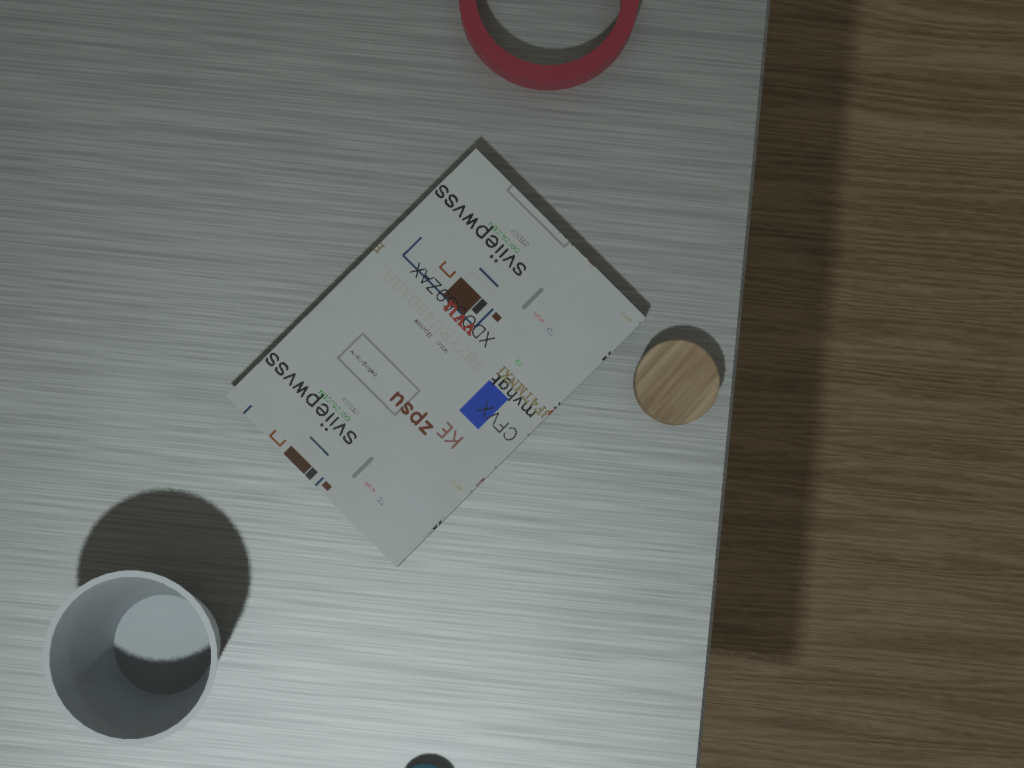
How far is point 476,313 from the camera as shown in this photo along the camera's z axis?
1.159 m

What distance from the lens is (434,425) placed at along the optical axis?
1.156 m

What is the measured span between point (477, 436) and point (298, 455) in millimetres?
92

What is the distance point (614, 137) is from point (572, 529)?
207 mm

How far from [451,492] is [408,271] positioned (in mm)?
116

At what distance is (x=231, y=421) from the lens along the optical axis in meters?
1.174

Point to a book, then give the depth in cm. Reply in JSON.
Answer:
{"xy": [436, 357], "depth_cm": 115.8}

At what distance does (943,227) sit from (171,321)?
2.802 feet

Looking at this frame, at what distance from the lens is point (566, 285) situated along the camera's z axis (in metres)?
1.160

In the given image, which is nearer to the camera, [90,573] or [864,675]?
[90,573]

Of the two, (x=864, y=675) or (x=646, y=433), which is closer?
(x=646, y=433)

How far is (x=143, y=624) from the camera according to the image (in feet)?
3.820

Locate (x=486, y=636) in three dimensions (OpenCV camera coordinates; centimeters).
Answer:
(-1.3, 13.1, 116.8)

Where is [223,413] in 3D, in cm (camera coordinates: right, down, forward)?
(-15.0, 1.5, 117.5)

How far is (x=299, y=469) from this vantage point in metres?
1.154

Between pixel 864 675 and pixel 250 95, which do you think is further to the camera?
pixel 864 675

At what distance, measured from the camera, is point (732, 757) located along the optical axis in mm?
1816

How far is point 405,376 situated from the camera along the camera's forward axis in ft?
3.796
